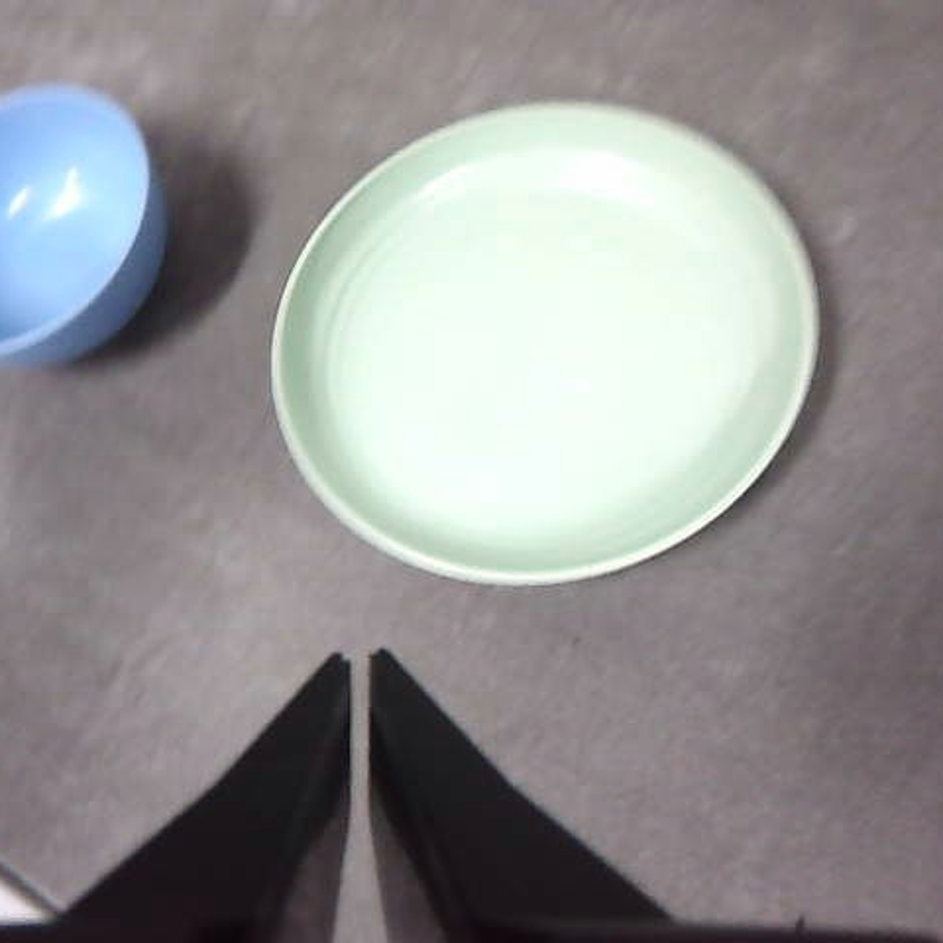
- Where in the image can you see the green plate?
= <545, 340>
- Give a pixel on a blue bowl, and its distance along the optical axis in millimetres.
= <20, 224>, 433 mm
